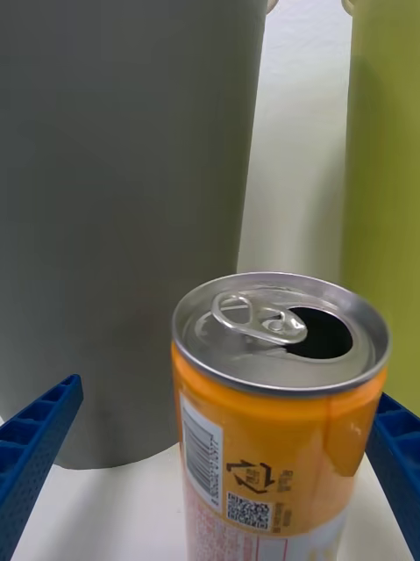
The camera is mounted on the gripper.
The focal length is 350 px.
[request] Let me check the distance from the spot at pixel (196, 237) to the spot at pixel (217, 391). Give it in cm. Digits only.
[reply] 9.1
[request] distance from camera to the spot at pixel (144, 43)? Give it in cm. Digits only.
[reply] 10.0
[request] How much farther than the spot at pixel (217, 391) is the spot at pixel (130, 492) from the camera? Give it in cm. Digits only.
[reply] 11.4
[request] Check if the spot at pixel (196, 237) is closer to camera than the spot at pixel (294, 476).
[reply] no
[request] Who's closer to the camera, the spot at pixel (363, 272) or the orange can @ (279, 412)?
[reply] orange can @ (279, 412)
